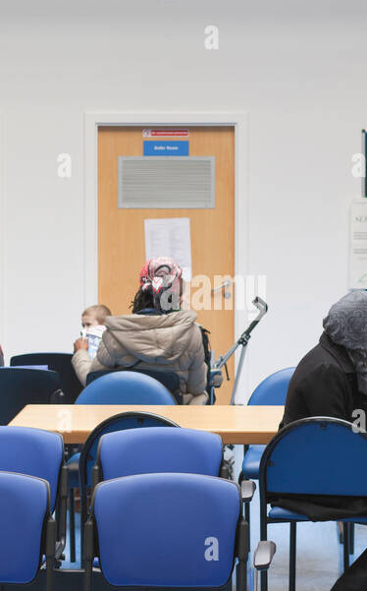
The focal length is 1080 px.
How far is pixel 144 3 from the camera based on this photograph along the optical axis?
7.74 meters

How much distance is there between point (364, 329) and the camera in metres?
4.05

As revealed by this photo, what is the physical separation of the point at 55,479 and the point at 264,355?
4.10 m

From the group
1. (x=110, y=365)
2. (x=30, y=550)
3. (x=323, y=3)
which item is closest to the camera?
(x=30, y=550)

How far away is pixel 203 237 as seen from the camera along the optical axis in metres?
7.85

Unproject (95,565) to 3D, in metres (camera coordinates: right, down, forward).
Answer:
(-0.28, 0.85, 3.38)

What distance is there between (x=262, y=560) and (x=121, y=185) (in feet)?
16.8

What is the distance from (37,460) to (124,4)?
470 cm

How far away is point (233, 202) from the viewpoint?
25.7 ft

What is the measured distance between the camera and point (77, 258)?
25.6ft

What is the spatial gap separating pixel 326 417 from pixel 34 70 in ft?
15.3

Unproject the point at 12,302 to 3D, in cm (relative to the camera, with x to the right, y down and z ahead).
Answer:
(-123, 5, 782)

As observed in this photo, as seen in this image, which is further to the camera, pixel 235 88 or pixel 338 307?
pixel 235 88

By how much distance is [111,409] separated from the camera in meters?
4.74

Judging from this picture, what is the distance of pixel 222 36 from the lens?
773 cm

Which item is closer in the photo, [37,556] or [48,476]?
[37,556]

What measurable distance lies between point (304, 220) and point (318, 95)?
34.9 inches

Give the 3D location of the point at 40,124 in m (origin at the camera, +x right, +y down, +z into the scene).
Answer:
(-1.01, -1.21, 7.76)

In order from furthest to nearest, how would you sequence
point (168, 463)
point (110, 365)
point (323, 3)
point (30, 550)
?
point (323, 3) → point (110, 365) → point (168, 463) → point (30, 550)

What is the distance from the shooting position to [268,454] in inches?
152

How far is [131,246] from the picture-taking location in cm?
784

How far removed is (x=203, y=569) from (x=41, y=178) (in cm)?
505

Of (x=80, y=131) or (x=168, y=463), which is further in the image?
(x=80, y=131)
